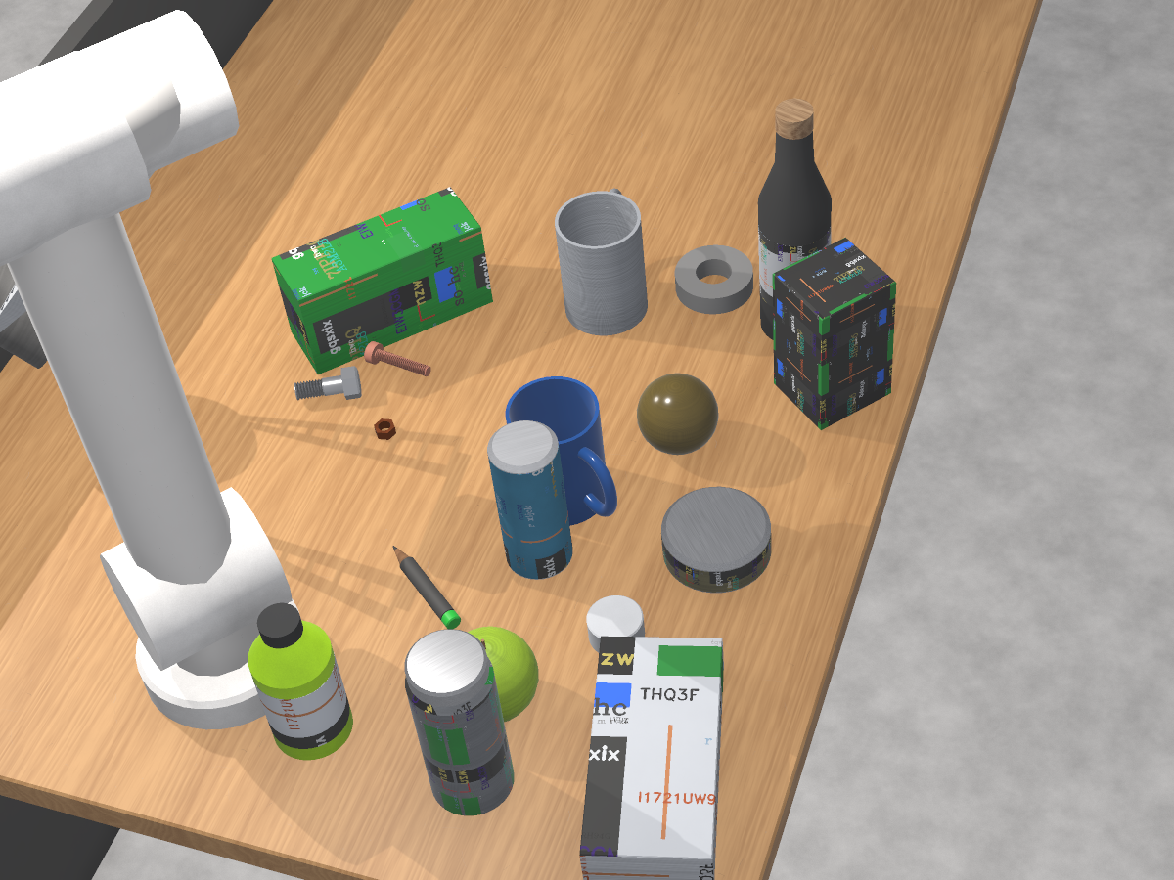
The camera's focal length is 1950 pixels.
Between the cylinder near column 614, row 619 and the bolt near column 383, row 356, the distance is 0.36 meters.
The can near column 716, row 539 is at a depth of 1.49 meters.
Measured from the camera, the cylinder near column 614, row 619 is 1.47 meters away.
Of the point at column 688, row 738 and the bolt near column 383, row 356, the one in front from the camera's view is the point at column 688, row 738.
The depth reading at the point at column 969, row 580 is 2.25 meters.
